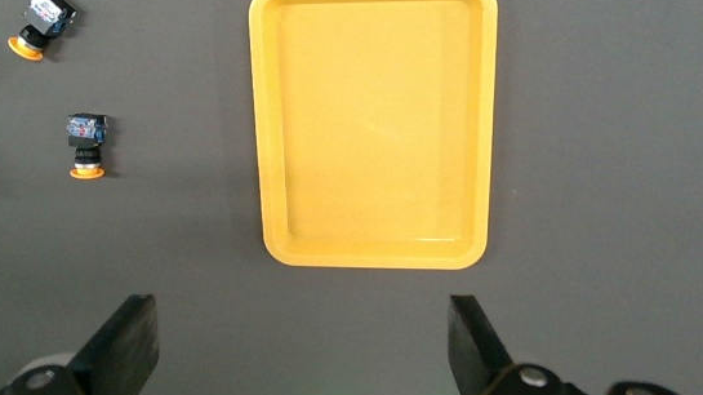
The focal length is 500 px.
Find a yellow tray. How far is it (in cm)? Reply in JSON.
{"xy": [374, 121], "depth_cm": 58.7}
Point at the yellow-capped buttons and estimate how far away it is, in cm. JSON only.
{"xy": [41, 22], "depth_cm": 57.9}
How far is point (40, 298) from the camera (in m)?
0.702
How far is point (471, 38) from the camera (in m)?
0.551
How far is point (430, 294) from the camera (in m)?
0.633
